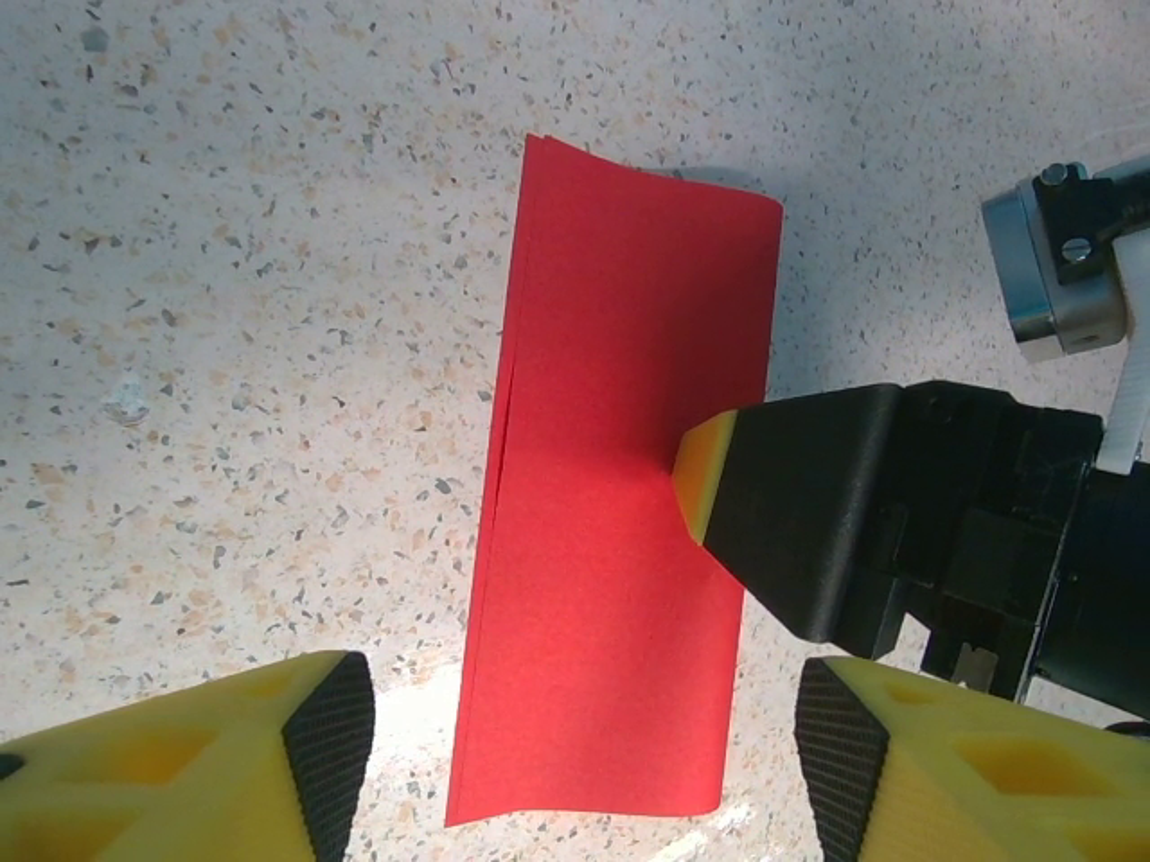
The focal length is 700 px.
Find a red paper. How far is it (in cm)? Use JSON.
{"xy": [640, 291], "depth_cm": 21.7}
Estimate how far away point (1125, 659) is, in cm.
14.3
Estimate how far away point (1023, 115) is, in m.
0.356
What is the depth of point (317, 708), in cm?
7.5
